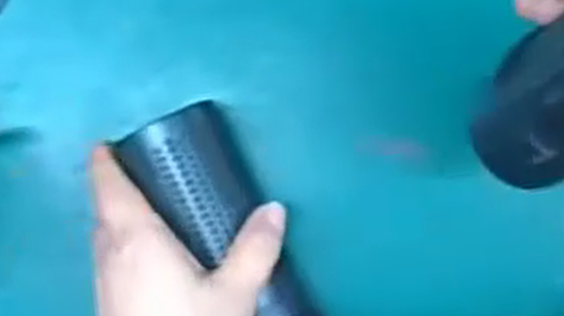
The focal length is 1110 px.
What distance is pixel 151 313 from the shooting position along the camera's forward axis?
458 millimetres

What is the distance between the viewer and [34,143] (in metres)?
0.575

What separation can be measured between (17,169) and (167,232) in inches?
5.14

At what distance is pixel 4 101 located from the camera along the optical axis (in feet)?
1.861

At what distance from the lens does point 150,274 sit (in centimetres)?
46.6

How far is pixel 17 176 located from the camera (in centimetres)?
57.8

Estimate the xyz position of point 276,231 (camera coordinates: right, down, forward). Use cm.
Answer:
(-0.3, 3.3, 50.4)

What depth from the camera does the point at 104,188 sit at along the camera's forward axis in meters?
0.508

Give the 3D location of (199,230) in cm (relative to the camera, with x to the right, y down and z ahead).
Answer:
(-3.7, 3.2, 49.8)

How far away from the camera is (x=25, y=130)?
0.572 m

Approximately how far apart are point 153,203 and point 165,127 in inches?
1.44

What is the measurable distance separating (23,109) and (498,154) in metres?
0.250

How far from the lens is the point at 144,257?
47.2cm

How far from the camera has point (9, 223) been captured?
584 mm

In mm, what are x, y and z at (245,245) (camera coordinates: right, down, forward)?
(-16, 39, 490)
